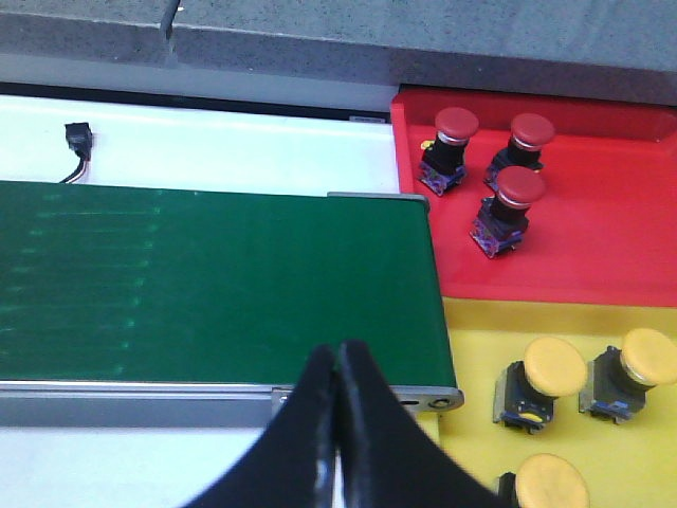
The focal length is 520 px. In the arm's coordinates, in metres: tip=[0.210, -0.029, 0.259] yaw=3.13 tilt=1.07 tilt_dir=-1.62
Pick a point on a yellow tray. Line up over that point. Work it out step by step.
Yellow tray: at (476, 350)
Where the gripper would land: below the image
Gap right in the image ~ 0.117 m
Gap up in the image ~ 0.143 m
Image right, in the arm's axes = (cos(yaw), sin(yaw)) = (cos(3.13), sin(3.13)) = (-1.000, 0.012)
Image up, in the arm's axes = (-sin(yaw), cos(yaw)) = (-0.012, -1.000)
Move = gap right * image right + gap up * image up = 0.117 * (-1.000, 0.012) + 0.143 * (-0.012, -1.000) = (-0.119, -0.142) m
Goal = tip + move = (0.210, -0.029) + (-0.119, -0.142) = (0.091, -0.171) m
Distance to move = sqrt((-0.119)**2 + (-0.142)**2) = 0.185 m
Lined up already (within 0.02 m)? 0.185 >= 0.02, so no
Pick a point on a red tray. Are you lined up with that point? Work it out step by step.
Red tray: at (614, 243)
Where the gripper would land: below the image
Gap right in the image ~ 0.263 m
Gap up in the image ~ 0.253 m
Image right, in the arm's axes = (cos(yaw), sin(yaw)) = (cos(3.13), sin(3.13)) = (-1.000, 0.012)
Image up, in the arm's axes = (-sin(yaw), cos(yaw)) = (-0.012, -1.000)
Move = gap right * image right + gap up * image up = 0.263 * (-1.000, 0.012) + 0.253 * (-0.012, -1.000) = (-0.266, -0.250) m
Goal = tip + move = (0.210, -0.029) + (-0.266, -0.250) = (-0.056, -0.279) m
Distance to move = sqrt((-0.266)**2 + (-0.250)**2) = 0.365 m
Lined up (within 0.02 m)? 0.365 >= 0.02, so no
